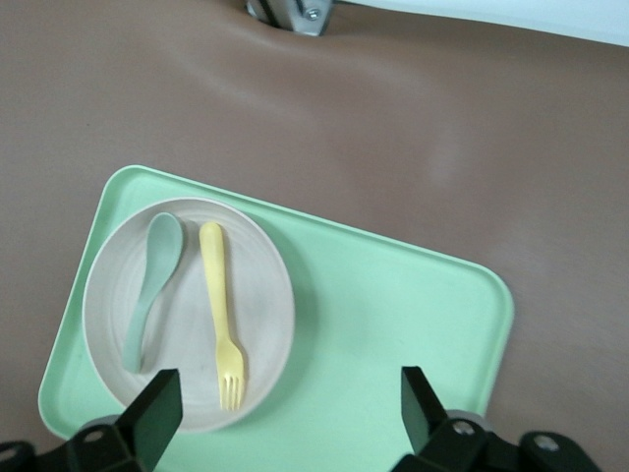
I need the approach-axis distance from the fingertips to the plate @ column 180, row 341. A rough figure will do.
Projected onto the approach axis, the distance from the fingertips to the plate comes to 17 centimeters.

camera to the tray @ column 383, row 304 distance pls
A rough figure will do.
The tray lies at roughly 31 centimeters from the camera.

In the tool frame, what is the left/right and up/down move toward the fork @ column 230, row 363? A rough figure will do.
Aligning the claw with the fork @ column 230, row 363 in the end effector's frame takes 6 centimeters to the left and 6 centimeters down.

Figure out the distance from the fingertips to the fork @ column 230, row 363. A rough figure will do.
The fork lies roughly 18 centimeters from the fingertips.

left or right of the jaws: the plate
To reach the plate, the hand has to go left.

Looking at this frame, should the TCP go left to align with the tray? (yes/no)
No.

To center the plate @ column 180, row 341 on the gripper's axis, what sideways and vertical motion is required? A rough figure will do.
The in-plane displacement from the gripper axis to the plate @ column 180, row 341 amounts to 11 centimeters to the left and 5 centimeters down.

